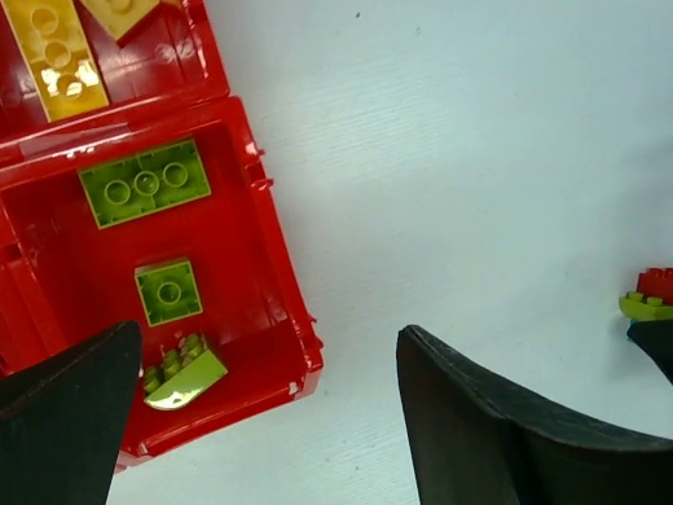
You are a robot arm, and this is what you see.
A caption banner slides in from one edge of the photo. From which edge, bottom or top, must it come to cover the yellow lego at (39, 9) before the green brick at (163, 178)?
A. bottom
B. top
B
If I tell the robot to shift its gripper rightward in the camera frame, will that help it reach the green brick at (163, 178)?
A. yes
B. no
B
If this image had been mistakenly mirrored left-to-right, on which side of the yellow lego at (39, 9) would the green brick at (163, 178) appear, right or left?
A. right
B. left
B
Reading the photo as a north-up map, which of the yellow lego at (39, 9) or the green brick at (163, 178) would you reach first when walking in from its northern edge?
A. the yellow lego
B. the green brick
A
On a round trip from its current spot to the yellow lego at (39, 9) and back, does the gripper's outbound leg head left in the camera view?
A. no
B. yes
B
